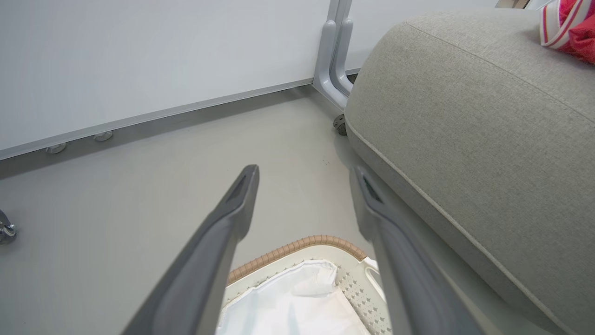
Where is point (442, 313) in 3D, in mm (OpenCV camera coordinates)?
(33, 35, 50)

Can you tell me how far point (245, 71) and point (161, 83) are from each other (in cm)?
18.5

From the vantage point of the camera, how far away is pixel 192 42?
43.3 cm

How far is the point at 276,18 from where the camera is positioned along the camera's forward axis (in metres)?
0.495

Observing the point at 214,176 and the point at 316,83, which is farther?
the point at 316,83

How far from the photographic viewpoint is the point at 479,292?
40.8 centimetres

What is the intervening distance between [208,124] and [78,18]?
0.313m

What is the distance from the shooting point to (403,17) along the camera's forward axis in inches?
28.13

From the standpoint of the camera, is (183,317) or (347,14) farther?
(347,14)

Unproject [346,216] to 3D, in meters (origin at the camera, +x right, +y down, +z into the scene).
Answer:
(0.100, 0.118, 0.474)

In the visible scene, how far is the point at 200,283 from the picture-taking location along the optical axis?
0.058 meters

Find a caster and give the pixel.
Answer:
(340, 125)

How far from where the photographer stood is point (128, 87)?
0.423 metres

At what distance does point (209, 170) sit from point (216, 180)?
32 millimetres

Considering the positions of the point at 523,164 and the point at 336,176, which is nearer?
the point at 523,164

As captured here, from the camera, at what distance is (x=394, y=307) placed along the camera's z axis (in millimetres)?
62

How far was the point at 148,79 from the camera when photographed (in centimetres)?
43.3

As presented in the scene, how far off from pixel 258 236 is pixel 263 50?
413 millimetres
